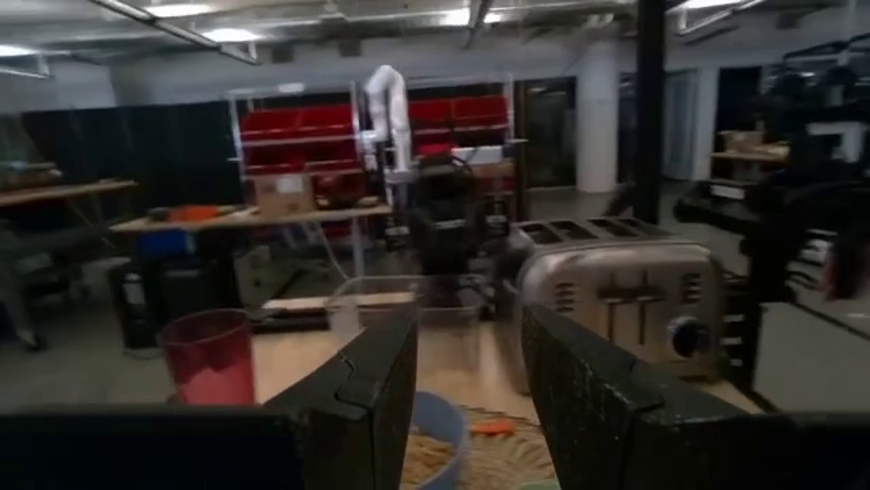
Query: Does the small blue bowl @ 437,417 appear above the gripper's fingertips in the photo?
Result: no
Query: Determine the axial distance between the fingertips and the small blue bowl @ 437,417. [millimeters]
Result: 251
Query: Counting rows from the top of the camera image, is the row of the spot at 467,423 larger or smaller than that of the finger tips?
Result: larger
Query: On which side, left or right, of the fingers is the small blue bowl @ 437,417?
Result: left
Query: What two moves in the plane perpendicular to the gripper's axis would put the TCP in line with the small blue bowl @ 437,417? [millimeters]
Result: left 12 and down 246
